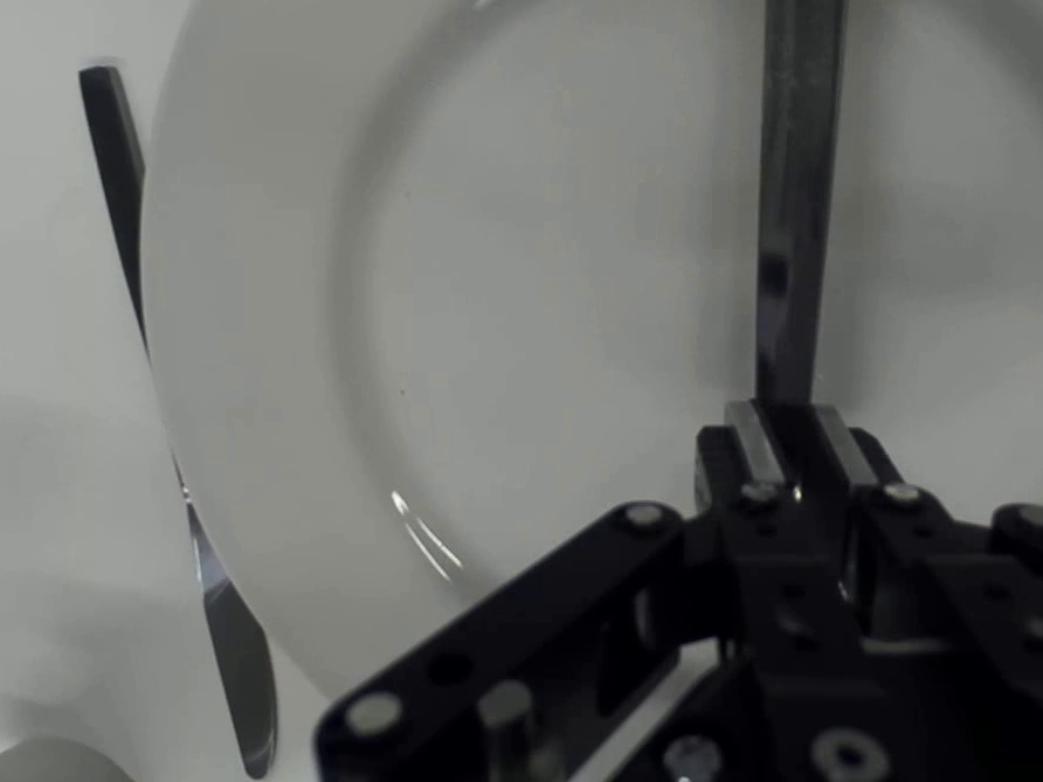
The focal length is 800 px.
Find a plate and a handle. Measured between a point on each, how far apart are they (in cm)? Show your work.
Plate: pixel (568, 234), depth ≈ 18.4 cm
Handle: pixel (798, 175), depth ≈ 16.0 cm
Difference across the image ≈ 4.8 cm
Depth difference = 18.4 − 16.0 = 2.4 cm
Straight-line distance = √(difference across the image² + depth difference²) = √(4.8² + 2.4²) = 5.4 cm
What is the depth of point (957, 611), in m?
0.091
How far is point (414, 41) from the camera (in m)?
0.176
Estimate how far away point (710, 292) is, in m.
0.180
